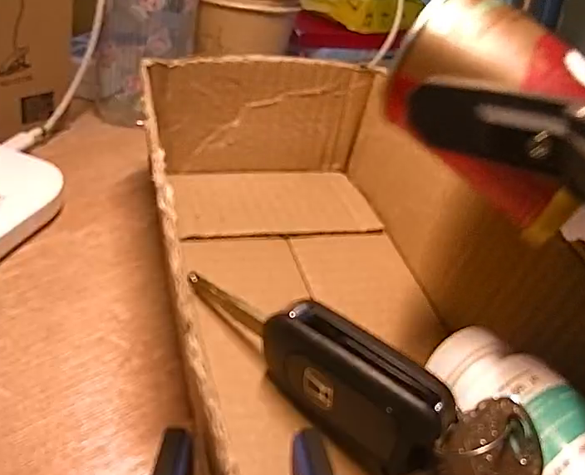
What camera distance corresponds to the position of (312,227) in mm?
241

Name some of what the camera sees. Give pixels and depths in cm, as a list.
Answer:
- black flip car key (356, 384): 13.2 cm
- green label (538, 425): 11.7 cm
- open cardboard box (473, 271): 19.3 cm

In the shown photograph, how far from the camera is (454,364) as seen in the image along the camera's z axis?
153mm

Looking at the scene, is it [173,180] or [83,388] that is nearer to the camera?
[83,388]

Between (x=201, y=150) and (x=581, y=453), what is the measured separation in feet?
0.701

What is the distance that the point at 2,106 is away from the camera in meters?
0.249

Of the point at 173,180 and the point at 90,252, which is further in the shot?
the point at 173,180

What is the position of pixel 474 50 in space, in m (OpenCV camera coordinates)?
(0.047, -0.049, 0.120)

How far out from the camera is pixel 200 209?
9.32 inches

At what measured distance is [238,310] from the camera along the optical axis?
17.7cm

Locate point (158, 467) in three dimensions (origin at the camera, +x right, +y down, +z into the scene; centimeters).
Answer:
(-2.7, 4.7, 9.5)

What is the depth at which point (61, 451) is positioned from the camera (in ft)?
0.427

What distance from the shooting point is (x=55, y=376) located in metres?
0.150

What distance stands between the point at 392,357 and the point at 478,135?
0.206 feet

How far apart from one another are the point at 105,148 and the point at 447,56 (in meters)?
0.208

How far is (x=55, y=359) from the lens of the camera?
15.6 centimetres

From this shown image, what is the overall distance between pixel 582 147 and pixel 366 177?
0.181 m

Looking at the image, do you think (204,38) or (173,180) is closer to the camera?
(173,180)
